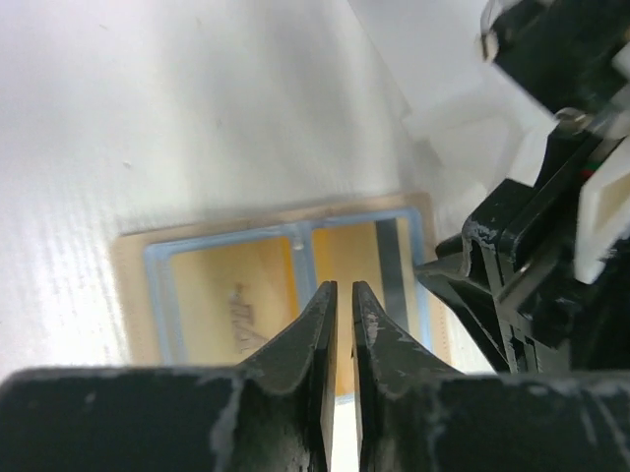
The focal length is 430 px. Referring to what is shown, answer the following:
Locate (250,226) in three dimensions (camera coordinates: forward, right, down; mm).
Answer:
(206, -30, -4)

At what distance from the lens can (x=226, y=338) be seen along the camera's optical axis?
206 millimetres

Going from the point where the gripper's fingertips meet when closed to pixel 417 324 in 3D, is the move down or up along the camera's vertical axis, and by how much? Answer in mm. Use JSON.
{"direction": "down", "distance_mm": 30}

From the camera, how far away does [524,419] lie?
30 millimetres

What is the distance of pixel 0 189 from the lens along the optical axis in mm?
179

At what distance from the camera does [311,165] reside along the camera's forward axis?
21.3 centimetres

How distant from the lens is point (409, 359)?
79 millimetres

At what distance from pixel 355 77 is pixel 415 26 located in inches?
1.80

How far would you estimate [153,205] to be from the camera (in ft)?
0.637

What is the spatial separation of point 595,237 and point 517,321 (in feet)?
0.092

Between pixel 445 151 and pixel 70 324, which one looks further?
pixel 445 151

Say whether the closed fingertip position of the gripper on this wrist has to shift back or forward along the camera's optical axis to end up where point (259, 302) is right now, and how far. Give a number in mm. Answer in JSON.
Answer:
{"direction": "forward", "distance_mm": 60}

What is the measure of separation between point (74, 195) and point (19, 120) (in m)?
0.035

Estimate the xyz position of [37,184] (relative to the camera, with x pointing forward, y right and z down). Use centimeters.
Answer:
(18.2, -11.2, -2.1)

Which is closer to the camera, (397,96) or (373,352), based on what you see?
(373,352)

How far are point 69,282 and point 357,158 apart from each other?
0.142 meters

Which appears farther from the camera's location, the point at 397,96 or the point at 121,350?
the point at 397,96

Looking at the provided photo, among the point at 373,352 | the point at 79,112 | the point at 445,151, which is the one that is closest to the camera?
the point at 373,352

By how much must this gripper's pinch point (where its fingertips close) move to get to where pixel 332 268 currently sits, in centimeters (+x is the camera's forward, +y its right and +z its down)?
(6.8, -0.1, -0.2)

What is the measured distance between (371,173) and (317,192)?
1.23 inches

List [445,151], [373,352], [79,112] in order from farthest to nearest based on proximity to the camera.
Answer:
[445,151], [79,112], [373,352]

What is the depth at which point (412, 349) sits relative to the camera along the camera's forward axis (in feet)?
0.281

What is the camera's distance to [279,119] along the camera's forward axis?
207 mm

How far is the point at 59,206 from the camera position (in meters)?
0.184

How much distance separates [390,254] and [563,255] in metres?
0.126

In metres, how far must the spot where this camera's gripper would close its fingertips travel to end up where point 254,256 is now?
0.071

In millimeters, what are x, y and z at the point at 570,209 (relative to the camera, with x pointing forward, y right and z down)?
(107, 68, -7)
